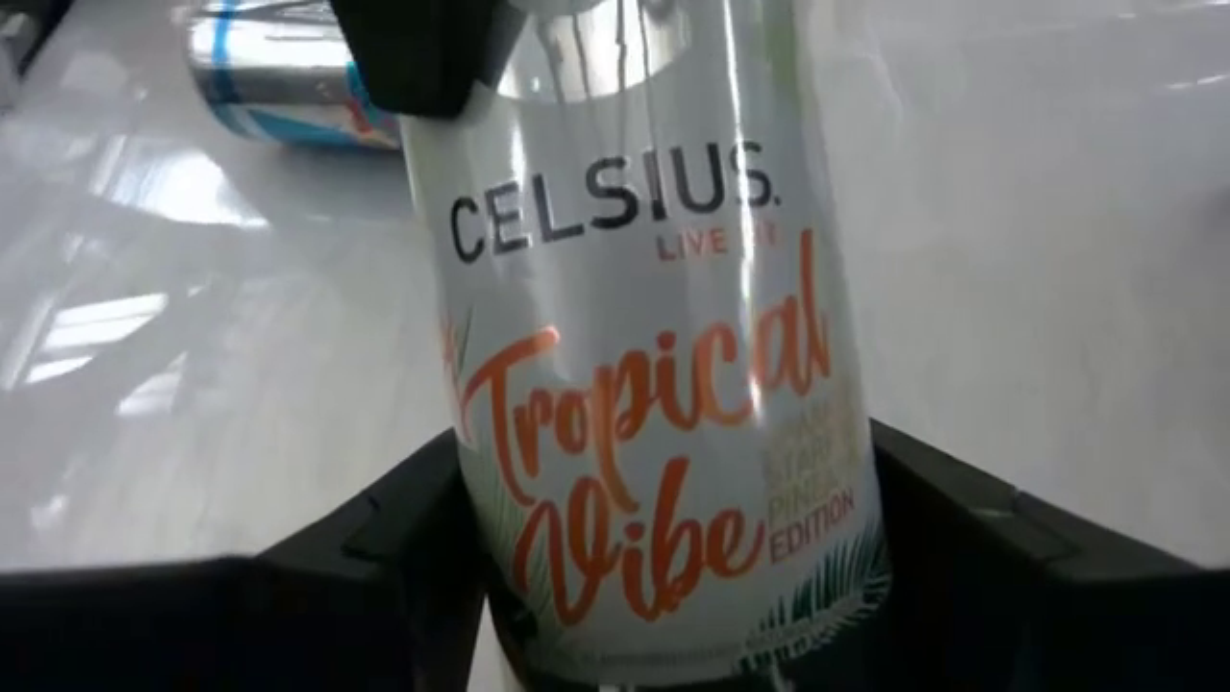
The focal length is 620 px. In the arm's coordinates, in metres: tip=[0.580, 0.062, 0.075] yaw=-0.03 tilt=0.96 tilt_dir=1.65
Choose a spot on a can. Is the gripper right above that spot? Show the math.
Can: pixel (621, 181)
Spot straight below the gripper: (671, 448)
Gap right in the image ~ 0.000 m
Gap up in the image ~ 0.002 m
Image right, in the arm's axes = (cos(yaw), sin(yaw)) = (cos(-0.03), sin(-0.03)) = (1.000, -0.030)
Image up, in the arm's axes = (-sin(yaw), cos(yaw)) = (0.030, 1.000)
Move = gap right * image right + gap up * image up = 0.000 * (1.000, -0.030) + 0.002 * (0.030, 1.000) = (0.000, 0.002) m
New position = tip + move = (0.580, 0.062) + (0.000, 0.002) = (0.580, 0.064) m
Distance to move = sqrt(0.000**2 + 0.002**2) = 0.002 m
Lined up (within 0.02 m)? 0.002 < 0.02, so yes
